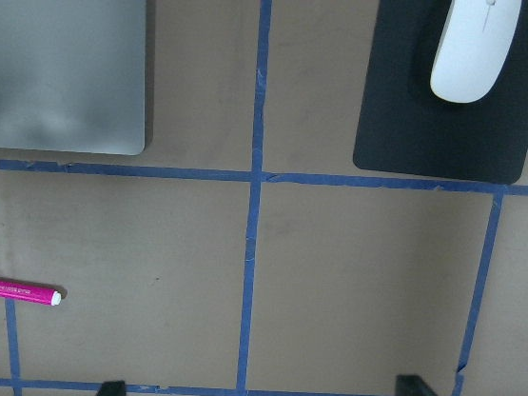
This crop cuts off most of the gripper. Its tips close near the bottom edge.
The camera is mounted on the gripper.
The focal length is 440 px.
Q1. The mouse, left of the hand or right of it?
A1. Right

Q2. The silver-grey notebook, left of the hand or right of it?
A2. Left

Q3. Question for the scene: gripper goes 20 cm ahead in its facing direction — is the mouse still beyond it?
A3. Yep

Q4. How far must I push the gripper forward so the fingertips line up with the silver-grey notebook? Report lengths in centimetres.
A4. ~24.9 cm

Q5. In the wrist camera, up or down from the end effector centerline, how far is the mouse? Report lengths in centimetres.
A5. Up 21.0 cm

